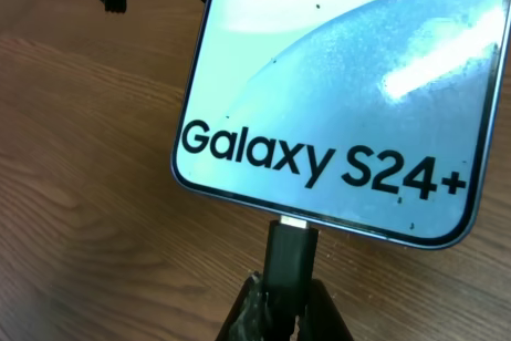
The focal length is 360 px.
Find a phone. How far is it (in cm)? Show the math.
Pixel: (342, 95)
Opposite edges: (195, 58), (494, 112)
Apparent span = √((494 - 195)² + (112 - 58)²) = 304 px
True span ≈ 7.2 cm
Distance = focal length · true span / apparent span = 360 · 7.2 / 304 = 8.5 cm
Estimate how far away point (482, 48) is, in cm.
7.2
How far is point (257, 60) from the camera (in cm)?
8.8
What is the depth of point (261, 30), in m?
0.089
